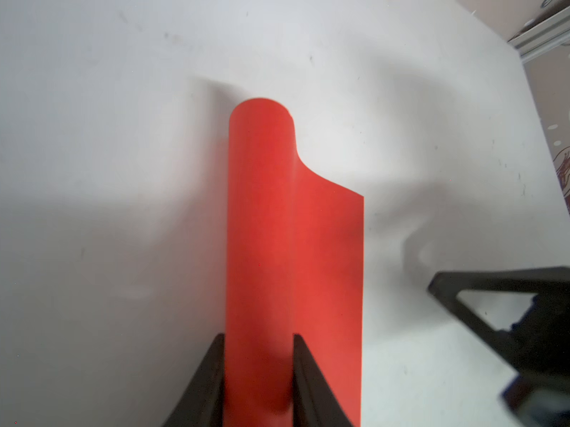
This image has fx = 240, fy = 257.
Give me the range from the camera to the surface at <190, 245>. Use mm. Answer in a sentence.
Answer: The z-distance from the camera to the surface at <190, 245> is 94 mm.
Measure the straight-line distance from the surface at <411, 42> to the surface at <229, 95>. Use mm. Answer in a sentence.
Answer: The vector from the surface at <411, 42> to the surface at <229, 95> has a length of 225 mm.
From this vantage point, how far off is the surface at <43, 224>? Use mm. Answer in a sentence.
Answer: As far as I can tell, the surface at <43, 224> is 68 mm from the camera.
